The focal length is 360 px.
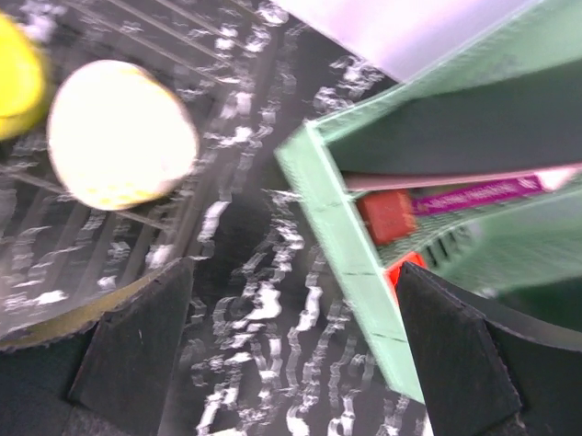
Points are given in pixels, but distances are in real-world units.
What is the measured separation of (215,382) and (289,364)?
8.2 centimetres

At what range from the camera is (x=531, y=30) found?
1.227 ft

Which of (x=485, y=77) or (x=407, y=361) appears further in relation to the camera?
(x=485, y=77)

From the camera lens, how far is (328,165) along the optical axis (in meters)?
0.351

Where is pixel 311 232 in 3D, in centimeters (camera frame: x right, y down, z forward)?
(2.4, 1.7, 43.1)

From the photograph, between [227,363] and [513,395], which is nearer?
[513,395]

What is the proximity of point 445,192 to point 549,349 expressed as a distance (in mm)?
351

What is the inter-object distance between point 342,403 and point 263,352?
11.7cm

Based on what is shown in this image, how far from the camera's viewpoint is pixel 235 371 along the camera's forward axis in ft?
1.235

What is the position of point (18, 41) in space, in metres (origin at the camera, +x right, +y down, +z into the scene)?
(-0.201, -0.130, 0.267)

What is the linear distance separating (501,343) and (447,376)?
0.032m

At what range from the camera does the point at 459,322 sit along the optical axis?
92 mm

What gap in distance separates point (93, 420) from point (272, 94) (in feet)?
1.340

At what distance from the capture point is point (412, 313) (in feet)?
0.424

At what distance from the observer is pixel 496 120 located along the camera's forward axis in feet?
1.109

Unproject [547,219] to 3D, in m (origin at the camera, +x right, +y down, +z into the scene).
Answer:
(0.334, 0.002, 0.460)

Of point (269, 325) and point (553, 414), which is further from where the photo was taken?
point (269, 325)

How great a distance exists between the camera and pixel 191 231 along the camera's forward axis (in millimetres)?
380

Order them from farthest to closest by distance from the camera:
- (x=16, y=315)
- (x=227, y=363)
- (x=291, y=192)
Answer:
(x=291, y=192) → (x=227, y=363) → (x=16, y=315)

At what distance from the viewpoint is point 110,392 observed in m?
0.086

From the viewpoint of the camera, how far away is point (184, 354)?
361 millimetres

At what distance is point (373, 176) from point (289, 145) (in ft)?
0.361

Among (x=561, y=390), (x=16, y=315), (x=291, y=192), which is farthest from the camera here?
(x=291, y=192)
